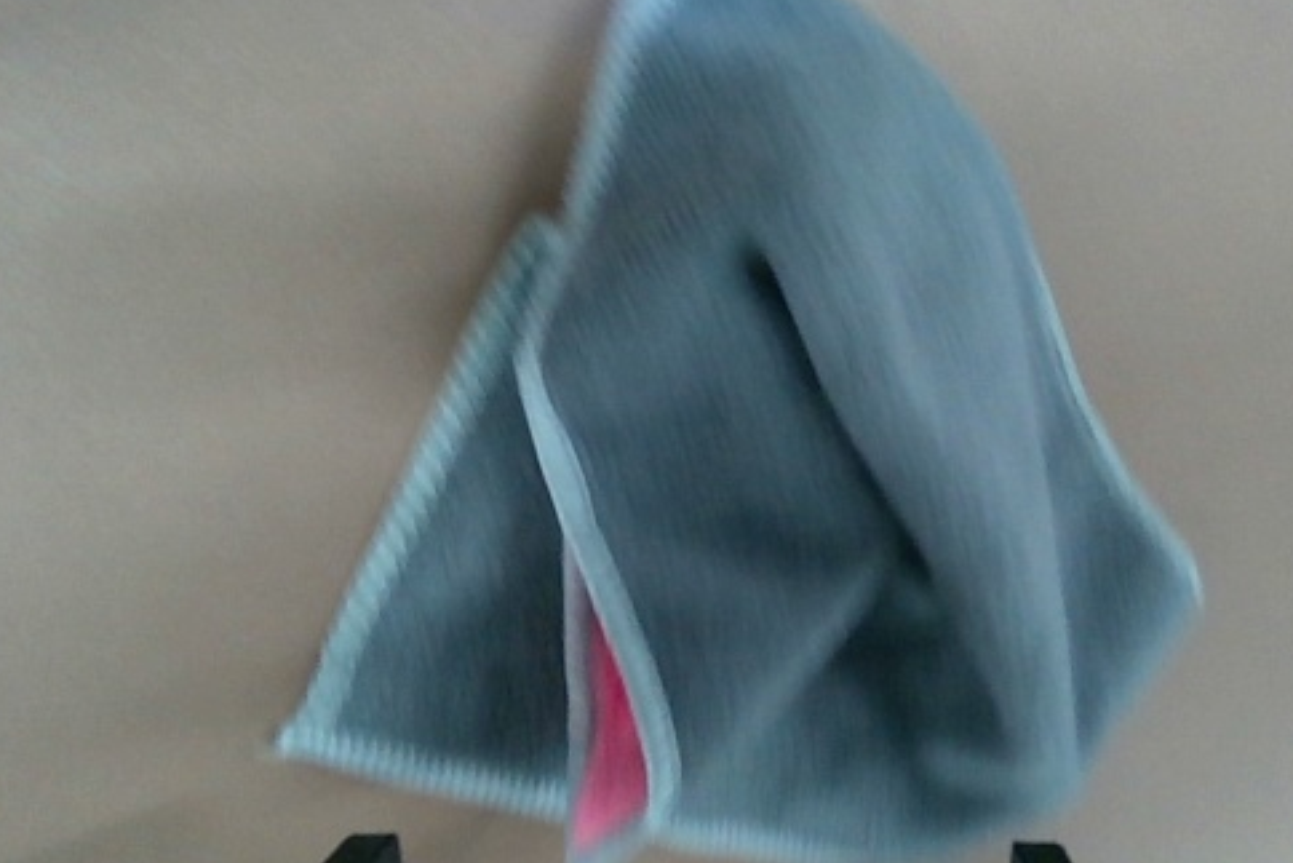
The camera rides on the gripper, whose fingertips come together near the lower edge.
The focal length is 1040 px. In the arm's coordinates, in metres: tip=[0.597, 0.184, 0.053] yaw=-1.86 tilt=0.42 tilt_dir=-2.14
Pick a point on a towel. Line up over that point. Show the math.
Towel: pixel (768, 562)
Where the gripper would land: (678, 804)
Gap right in the picture ≈ 0.022 m
Gap up in the picture ≈ 0.039 m
Picture right, in the arm's axes = (cos(yaw), sin(yaw)) = (cos(-1.86), sin(-1.86)) = (-0.285, -0.958)
Picture up, in the arm's axes = (-sin(yaw), cos(yaw)) = (0.958, -0.285)
Move = gap right · picture right + gap up · picture up = 0.022 · (-0.285, -0.958) + 0.039 · (0.958, -0.285) = (0.031, -0.032) m
Goal = tip + move = (0.597, 0.184) + (0.031, -0.032) = (0.628, 0.152) m
Length of the move = √(0.031² + (-0.032)²) = 0.045 m
Lined up before the move (within 0.02 m)? 0.045 ≥ 0.02, so no
